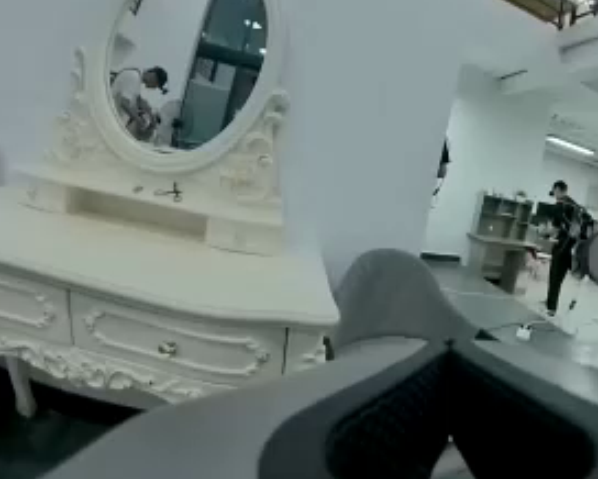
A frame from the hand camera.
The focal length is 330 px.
Question: What's nearer the camera in this picture, pixel (451,260) or pixel (544,84)? Tell me briefly.
Answer: Pixel (544,84) is the nearer one.

Question: How far does pixel (181,253) lie from the point of view of this shot (feet)? Tell me briefly.
Answer: That's 2.7 feet.

Question: What is the depth value of pixel (429,5) (feet)? Tell me briefly.
Answer: I'd say 2.8 feet.

